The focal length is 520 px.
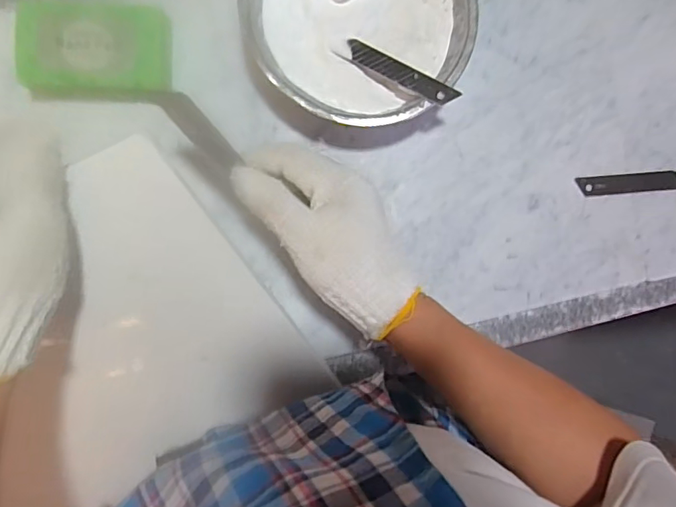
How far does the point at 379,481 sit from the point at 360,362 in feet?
0.76

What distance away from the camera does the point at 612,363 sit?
47.27 inches

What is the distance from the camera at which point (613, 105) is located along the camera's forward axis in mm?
422

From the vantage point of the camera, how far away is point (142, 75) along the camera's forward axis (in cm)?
39.7

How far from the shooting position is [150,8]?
395mm

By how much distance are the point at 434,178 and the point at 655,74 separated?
22.1 cm

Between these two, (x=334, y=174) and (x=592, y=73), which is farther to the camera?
(x=592, y=73)

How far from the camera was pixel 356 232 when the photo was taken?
1.068 ft

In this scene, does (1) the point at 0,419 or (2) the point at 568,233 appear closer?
(1) the point at 0,419

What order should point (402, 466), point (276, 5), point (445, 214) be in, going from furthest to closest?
point (445, 214), point (276, 5), point (402, 466)

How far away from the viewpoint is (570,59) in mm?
417

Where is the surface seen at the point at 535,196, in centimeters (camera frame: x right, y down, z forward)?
(16.9, -4.9, 42.5)

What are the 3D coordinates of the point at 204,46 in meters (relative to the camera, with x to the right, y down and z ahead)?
(-0.100, -0.160, 0.419)

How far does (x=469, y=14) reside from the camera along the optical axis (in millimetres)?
373

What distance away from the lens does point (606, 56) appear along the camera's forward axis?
16.51 inches

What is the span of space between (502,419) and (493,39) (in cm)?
30.3

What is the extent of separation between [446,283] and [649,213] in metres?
0.19

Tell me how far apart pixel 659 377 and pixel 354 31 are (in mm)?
1252

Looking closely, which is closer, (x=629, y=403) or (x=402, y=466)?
(x=402, y=466)

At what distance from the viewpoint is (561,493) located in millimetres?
308

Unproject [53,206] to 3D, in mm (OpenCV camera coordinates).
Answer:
(-149, -26, 306)

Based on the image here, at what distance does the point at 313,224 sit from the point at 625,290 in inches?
11.57

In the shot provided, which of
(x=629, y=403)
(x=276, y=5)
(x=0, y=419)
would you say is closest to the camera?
(x=0, y=419)
